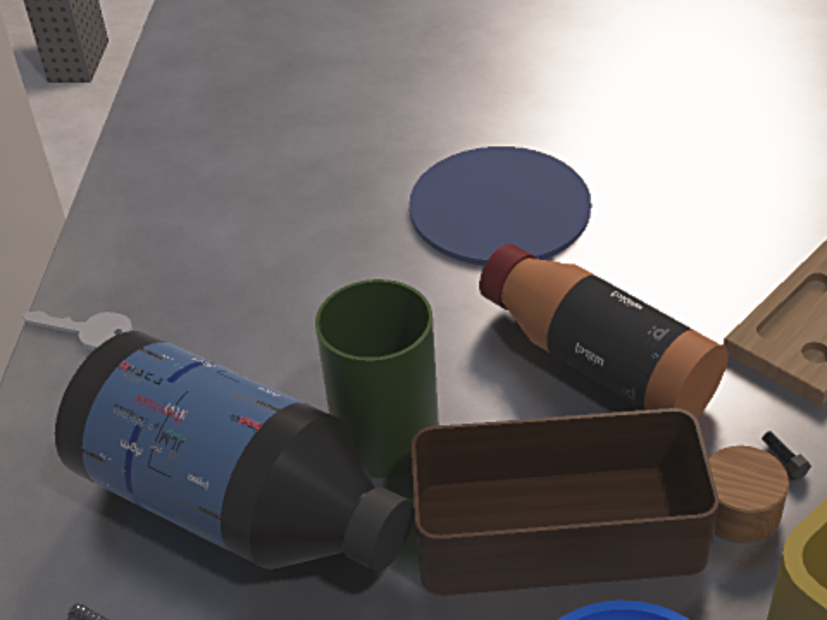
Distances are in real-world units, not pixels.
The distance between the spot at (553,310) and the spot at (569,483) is 81 mm.
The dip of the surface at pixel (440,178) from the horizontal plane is 0°.
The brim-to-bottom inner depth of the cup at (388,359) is 69 mm.
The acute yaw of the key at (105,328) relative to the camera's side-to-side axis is 18°.
